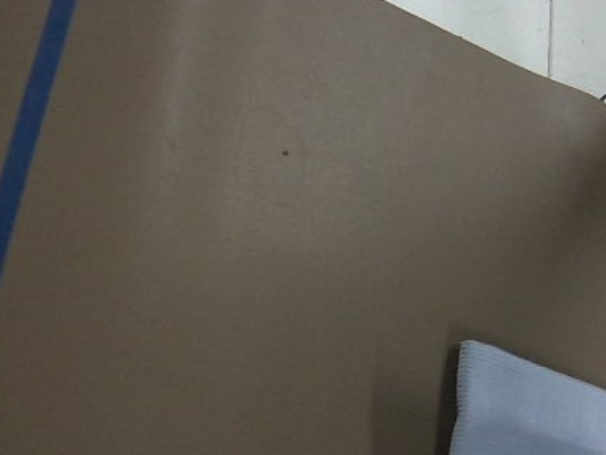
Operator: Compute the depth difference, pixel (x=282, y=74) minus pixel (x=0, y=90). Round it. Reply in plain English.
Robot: Something like 7cm.
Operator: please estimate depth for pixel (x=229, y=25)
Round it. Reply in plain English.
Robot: The depth is 37cm.
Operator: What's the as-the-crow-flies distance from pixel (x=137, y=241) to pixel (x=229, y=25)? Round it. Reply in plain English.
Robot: Around 12cm.
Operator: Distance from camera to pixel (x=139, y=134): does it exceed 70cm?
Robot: No.
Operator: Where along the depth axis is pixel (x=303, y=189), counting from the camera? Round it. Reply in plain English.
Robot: Estimated at 37cm.
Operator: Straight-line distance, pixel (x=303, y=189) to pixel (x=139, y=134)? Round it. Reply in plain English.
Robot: They're about 9cm apart.
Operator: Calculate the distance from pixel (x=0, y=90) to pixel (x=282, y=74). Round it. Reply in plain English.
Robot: Roughly 14cm.
